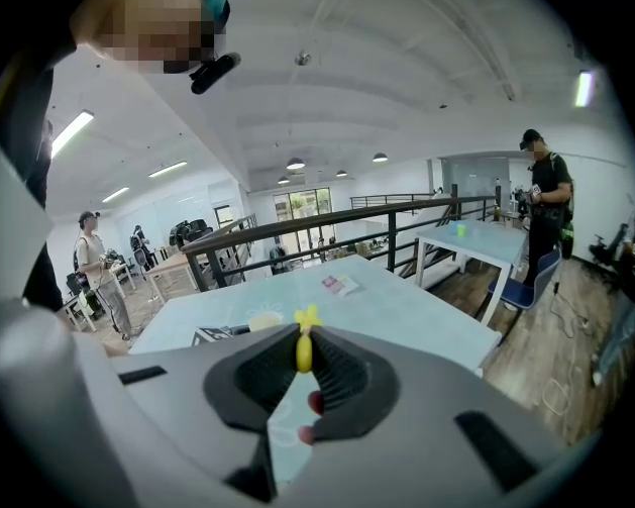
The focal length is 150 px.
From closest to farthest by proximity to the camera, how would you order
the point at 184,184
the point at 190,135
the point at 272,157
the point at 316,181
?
the point at 190,135, the point at 184,184, the point at 272,157, the point at 316,181

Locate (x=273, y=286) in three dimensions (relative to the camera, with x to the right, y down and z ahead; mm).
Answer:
(-216, 159, 716)

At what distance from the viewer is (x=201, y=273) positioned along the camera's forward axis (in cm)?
87.1

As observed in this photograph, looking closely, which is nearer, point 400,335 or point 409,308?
point 400,335

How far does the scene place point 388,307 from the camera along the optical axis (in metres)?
0.484

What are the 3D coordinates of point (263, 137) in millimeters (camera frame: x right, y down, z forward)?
(-1639, -3675, 3941)

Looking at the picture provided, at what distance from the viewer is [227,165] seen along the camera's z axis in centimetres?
250.1

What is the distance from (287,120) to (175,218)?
4.570m

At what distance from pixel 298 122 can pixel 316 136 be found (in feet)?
3.845

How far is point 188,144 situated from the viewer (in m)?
2.824

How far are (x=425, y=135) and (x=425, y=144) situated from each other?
0.968ft

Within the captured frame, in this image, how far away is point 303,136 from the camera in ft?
14.499

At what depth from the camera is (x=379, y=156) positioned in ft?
14.860

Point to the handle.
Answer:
(303, 347)

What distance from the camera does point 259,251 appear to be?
3700mm

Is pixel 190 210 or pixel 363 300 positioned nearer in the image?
pixel 363 300

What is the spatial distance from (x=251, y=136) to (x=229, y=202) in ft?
7.270

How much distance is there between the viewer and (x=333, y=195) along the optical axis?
270.13 inches
